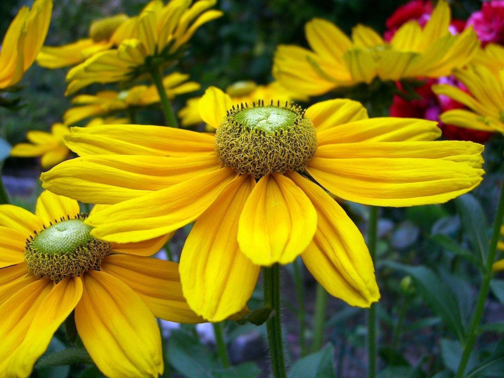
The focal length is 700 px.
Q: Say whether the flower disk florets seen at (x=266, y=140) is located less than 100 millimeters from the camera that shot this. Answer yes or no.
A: no
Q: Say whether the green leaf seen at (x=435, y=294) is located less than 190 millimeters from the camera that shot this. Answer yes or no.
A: no
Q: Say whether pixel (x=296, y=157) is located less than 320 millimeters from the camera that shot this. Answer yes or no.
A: yes
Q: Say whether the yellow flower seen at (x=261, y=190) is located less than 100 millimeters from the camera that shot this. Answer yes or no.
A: no
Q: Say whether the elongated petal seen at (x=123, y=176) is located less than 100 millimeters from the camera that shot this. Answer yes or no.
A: no
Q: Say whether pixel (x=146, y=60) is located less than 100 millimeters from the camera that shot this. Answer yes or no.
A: no
